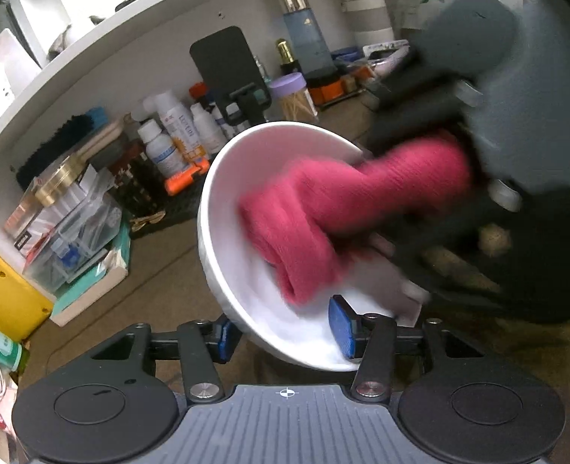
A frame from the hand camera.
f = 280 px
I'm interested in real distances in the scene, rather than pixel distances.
| Euclidean point (89, 166)–point (179, 258) | 0.192 m. |
| real distance point (475, 41) to point (81, 126) | 0.443 m. |
| point (81, 126) observed depth | 0.306 m. |
| Distance (point (72, 114), point (429, 42)) | 0.472 m. |
| camera depth of point (414, 67) | 0.092 m. |
